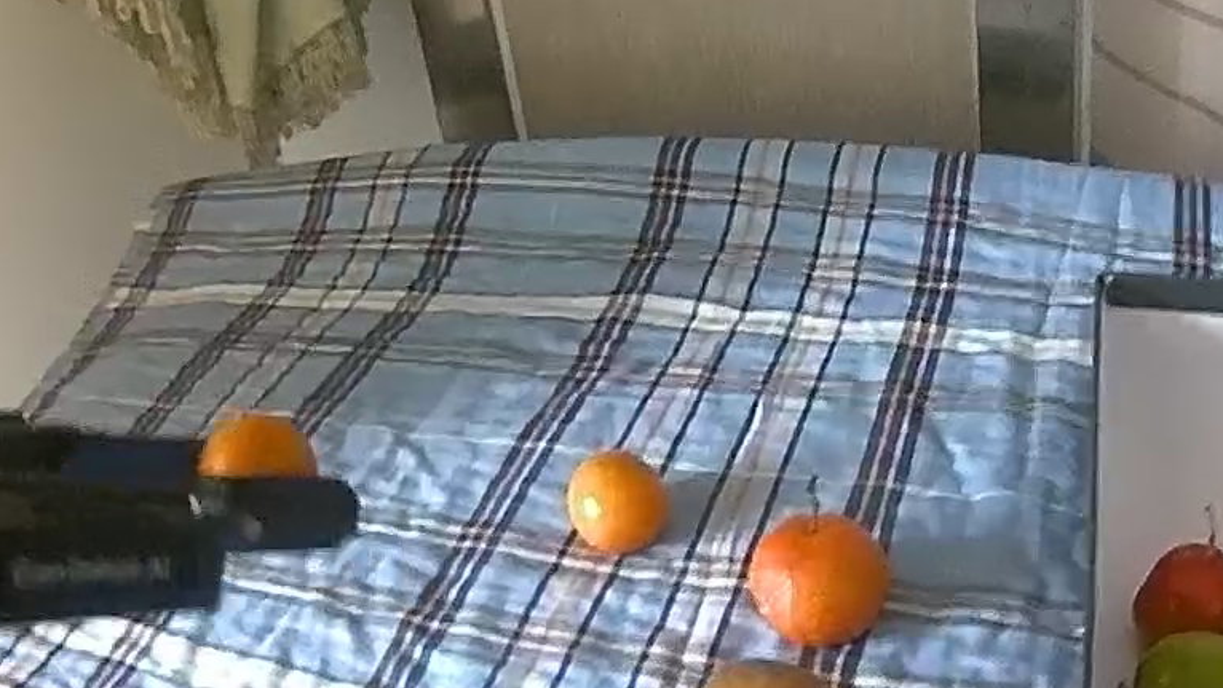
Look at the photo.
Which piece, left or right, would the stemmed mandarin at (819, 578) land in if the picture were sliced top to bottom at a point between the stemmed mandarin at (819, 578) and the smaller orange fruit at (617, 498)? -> right
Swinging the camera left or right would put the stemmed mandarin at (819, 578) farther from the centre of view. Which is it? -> left
